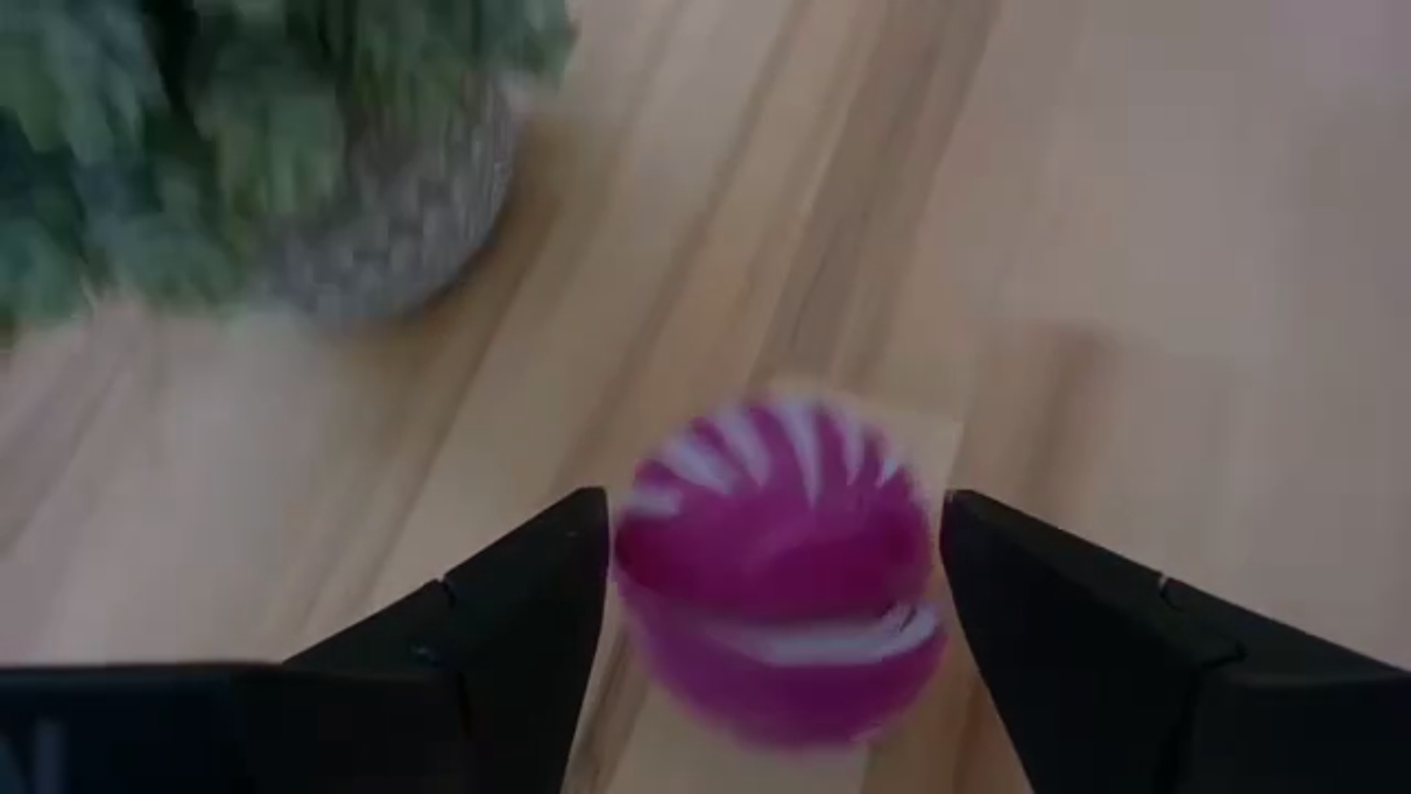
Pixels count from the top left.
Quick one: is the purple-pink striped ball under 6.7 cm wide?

yes

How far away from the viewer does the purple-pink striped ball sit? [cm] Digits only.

10.0

